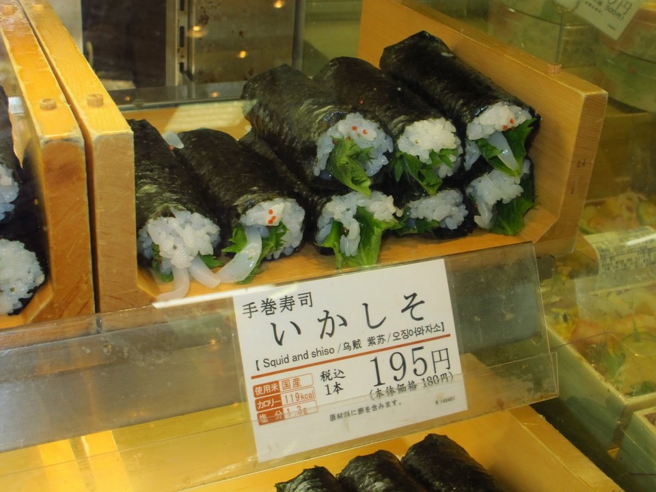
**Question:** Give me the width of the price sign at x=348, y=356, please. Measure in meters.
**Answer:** 0.096

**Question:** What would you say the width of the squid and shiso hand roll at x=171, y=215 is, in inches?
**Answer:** 1.4

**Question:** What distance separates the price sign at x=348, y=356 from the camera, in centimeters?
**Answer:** 46.7

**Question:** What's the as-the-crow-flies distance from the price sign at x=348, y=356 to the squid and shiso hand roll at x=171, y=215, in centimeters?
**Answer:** 11.5

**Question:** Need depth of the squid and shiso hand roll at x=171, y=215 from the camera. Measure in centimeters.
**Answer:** 50.8

